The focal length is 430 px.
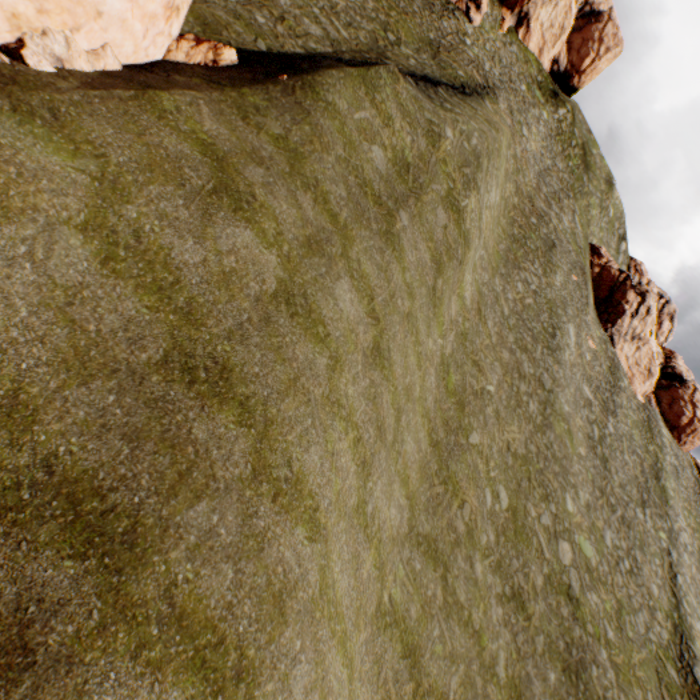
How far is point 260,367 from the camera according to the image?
10.2 m

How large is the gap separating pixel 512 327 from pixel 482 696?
1990 centimetres

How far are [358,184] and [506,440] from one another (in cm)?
1592

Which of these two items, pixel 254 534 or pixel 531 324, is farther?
pixel 531 324

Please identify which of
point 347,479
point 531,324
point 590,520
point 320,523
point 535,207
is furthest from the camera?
point 535,207

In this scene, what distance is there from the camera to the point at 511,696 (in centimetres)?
1682

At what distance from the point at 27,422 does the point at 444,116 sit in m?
22.8

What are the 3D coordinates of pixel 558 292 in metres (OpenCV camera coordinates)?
(17.53, -4.84, 35.29)

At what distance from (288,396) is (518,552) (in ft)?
54.1

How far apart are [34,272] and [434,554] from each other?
15.3m

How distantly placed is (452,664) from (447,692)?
0.87 m

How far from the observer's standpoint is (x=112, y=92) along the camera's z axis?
34.1 feet

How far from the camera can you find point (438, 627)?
1528 centimetres

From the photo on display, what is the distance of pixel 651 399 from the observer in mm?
45894

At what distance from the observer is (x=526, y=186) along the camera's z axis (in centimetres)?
3953

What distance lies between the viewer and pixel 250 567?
329 inches

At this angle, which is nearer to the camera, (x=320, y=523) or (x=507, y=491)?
(x=320, y=523)

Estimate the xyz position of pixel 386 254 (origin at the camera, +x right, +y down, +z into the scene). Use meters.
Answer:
(1.37, -3.61, 15.88)

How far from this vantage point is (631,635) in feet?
78.8

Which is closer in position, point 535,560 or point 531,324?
point 535,560

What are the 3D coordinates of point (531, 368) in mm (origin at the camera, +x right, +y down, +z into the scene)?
(12089, 1223, 28070)

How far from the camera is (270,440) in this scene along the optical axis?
970 centimetres

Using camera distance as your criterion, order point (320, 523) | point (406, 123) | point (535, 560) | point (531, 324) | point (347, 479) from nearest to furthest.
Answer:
point (320, 523) < point (347, 479) < point (406, 123) < point (535, 560) < point (531, 324)
